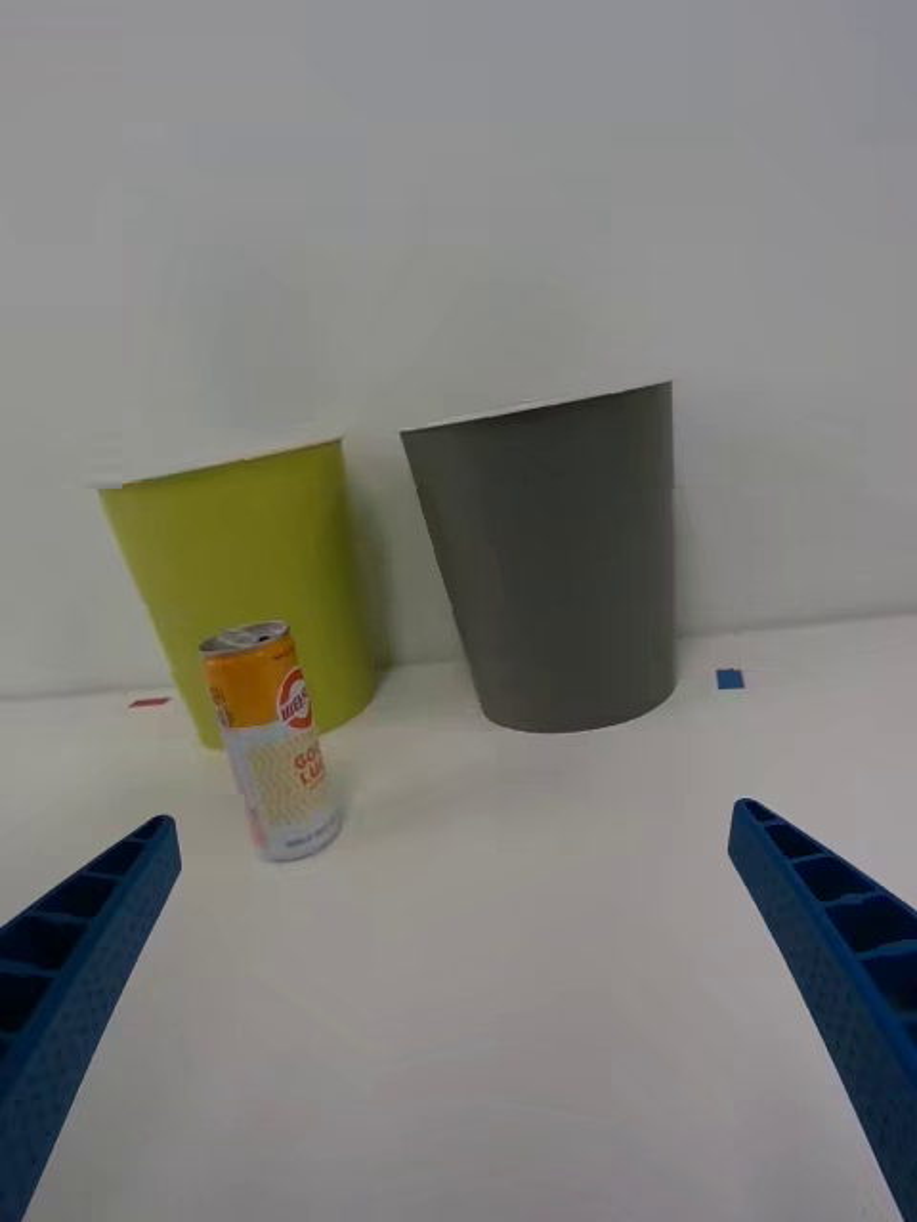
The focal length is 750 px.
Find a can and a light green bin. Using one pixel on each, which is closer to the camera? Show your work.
Can: at (277, 749), depth ~ 41.8 cm
Light green bin: at (239, 562), depth ~ 55.1 cm
Comparison: 41.8 < 55.1
Answer: can
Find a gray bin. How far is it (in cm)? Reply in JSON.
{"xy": [554, 573], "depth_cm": 49.5}
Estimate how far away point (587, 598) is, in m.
0.50
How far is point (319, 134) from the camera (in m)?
0.60
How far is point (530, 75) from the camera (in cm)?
55.9
